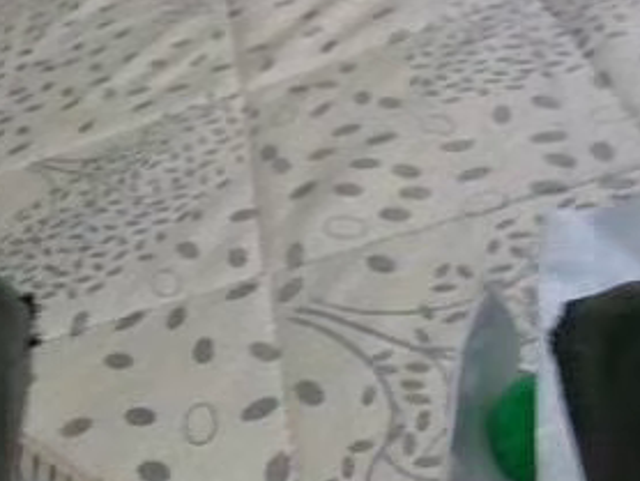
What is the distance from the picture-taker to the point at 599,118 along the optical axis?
0.821 feet

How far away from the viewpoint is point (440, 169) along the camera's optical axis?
25.1 centimetres

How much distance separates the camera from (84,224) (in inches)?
11.11

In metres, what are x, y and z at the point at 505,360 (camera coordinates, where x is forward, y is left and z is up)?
(0.175, -0.033, -0.022)

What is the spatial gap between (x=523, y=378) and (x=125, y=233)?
0.457 feet

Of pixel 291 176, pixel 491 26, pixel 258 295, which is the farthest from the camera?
pixel 491 26

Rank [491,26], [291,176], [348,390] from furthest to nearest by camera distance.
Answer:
[491,26]
[291,176]
[348,390]

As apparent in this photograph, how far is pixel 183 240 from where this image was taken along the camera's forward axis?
0.856 feet

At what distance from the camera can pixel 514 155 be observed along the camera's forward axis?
24.8 centimetres

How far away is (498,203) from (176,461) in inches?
3.91

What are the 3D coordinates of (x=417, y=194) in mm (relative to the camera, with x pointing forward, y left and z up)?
(246, -25, 11)

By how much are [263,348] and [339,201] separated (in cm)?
5.4

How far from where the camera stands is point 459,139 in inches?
10.25

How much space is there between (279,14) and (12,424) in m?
0.29

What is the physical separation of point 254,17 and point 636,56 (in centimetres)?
15.5

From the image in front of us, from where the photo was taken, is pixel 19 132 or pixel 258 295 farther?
pixel 19 132

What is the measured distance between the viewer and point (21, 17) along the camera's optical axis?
0.46 meters

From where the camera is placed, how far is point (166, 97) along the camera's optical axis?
33.5 cm

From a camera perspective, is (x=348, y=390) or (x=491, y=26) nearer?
(x=348, y=390)

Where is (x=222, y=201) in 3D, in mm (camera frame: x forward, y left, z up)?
(270, 29, 11)

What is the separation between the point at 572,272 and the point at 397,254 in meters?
0.09

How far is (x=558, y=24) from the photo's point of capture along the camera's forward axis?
293 millimetres

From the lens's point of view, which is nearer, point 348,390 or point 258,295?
point 348,390
